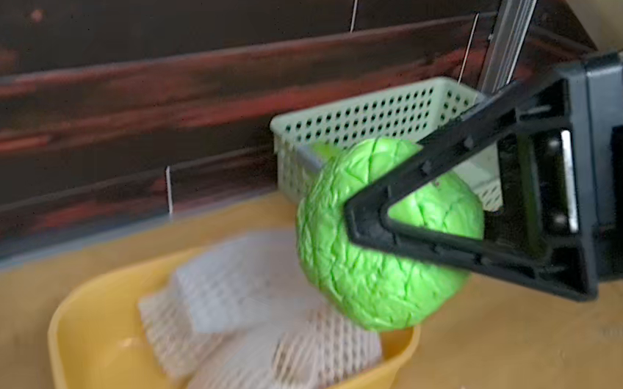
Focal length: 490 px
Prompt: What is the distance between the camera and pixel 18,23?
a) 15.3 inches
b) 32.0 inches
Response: a

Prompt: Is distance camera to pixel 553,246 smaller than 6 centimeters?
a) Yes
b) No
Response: b

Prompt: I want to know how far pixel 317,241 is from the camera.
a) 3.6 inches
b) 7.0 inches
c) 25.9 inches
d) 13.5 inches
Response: b

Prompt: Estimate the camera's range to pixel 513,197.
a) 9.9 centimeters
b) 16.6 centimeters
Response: b

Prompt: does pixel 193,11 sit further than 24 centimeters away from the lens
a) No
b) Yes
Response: b

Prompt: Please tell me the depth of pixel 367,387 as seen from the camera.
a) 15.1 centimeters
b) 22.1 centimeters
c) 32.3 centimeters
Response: c

